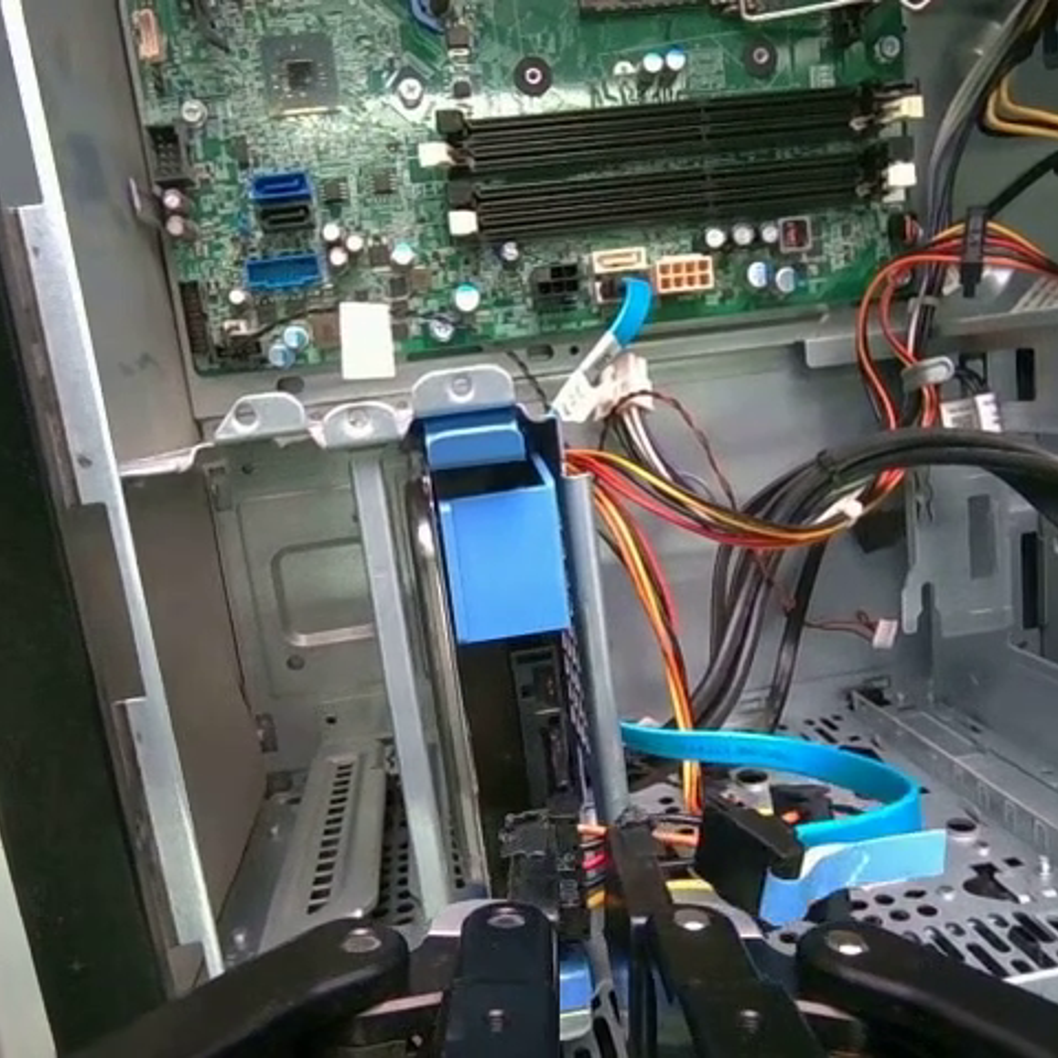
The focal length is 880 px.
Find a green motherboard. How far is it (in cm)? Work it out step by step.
Pixel: (292, 111)
Edges: (157, 186), (884, 186)
Span in the image = 884 - 157 = 727 px
Physical span ≈ 23.6 cm
Depth = focal length * physical span / span in the image = 880 * 23.6 / 727 = 28.6 cm
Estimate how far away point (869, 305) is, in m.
0.317
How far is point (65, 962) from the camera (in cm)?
14.2
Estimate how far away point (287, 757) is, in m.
0.320
